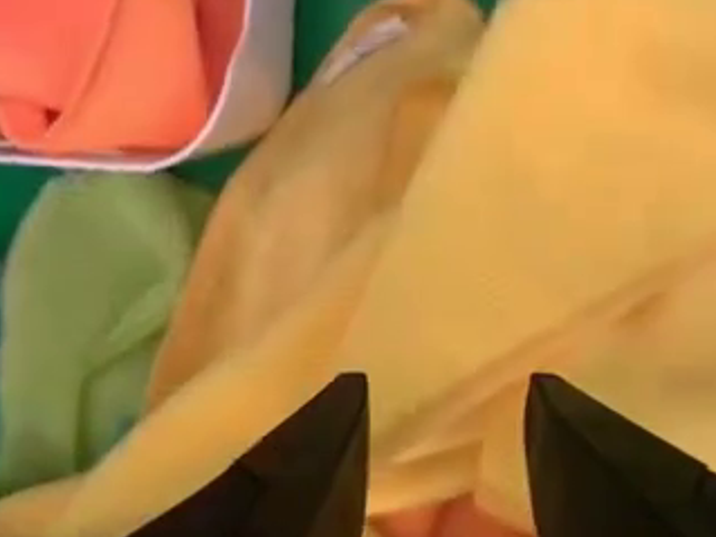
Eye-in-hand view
what depth is the point at x=528, y=162 at
Measure in meters. Around 0.152 metres.
The point at x=378, y=331 from the point at x=604, y=248, distance (meters)? Around 0.052 metres.
So how far away from us is the point at x=638, y=48 in this picture (meters)? Around 0.151 metres.
Of the point at x=604, y=248 and the point at x=256, y=180, which lies nearer to the camera? The point at x=604, y=248.
